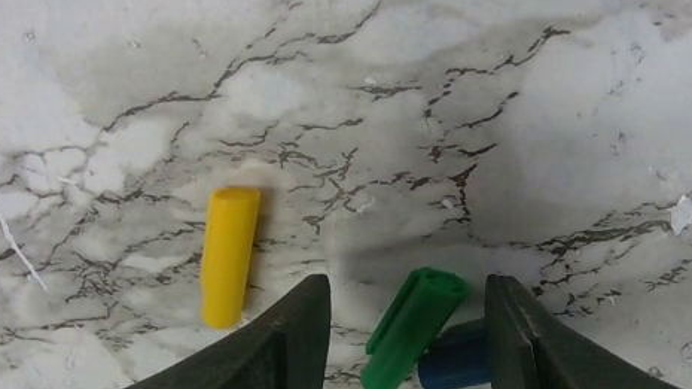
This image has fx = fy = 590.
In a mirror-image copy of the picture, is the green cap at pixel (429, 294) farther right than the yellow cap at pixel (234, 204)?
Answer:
No
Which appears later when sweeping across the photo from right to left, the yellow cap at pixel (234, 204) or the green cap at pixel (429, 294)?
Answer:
The yellow cap
